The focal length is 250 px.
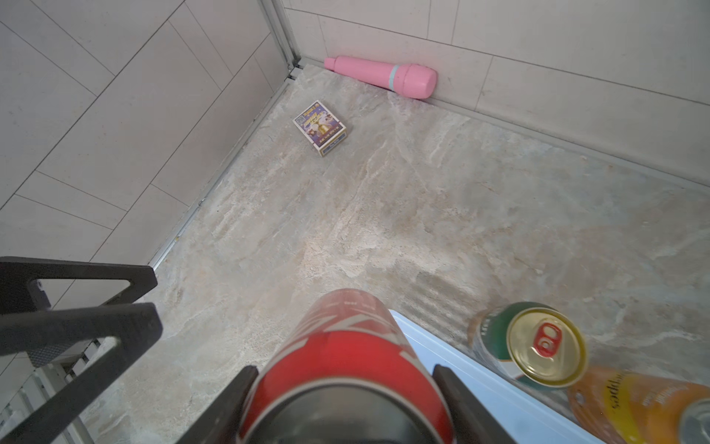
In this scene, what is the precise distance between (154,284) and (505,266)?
381 millimetres

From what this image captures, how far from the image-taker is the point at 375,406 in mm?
62

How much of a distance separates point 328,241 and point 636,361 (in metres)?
0.379

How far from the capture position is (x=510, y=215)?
0.343 metres

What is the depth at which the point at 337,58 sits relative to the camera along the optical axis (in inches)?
17.57

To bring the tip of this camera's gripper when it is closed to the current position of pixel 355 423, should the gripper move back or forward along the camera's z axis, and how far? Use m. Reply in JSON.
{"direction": "back", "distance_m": 0.034}

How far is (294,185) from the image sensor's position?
0.443m

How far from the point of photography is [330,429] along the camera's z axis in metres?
0.061

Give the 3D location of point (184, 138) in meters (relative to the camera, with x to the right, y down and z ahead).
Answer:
(-0.320, -0.181, 0.500)

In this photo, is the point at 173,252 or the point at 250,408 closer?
the point at 250,408

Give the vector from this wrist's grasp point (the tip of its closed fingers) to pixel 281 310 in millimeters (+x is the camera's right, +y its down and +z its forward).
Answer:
(-95, 56, 281)

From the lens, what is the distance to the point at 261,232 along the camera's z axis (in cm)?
42.8

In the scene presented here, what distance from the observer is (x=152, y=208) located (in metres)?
0.497

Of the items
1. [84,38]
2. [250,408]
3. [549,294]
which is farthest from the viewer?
[84,38]

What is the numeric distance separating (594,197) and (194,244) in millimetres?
617

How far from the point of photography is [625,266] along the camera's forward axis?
0.968 ft

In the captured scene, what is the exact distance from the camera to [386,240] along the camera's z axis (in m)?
0.373

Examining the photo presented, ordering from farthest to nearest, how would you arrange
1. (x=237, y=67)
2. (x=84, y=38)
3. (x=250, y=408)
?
(x=237, y=67), (x=84, y=38), (x=250, y=408)

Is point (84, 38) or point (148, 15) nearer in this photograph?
point (84, 38)

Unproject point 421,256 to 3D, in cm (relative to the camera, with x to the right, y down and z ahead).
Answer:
(11.0, 2.8, 35.4)

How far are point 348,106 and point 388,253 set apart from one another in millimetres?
276

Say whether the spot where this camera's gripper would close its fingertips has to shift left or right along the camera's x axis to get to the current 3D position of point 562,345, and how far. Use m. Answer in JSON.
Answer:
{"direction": "right", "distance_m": 0.168}

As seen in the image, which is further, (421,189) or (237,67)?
(237,67)

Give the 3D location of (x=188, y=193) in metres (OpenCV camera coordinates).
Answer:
(-0.340, -0.085, 0.545)

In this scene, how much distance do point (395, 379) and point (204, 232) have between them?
477mm

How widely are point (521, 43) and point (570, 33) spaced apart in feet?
0.138

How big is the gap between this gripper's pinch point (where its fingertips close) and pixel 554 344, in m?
0.192
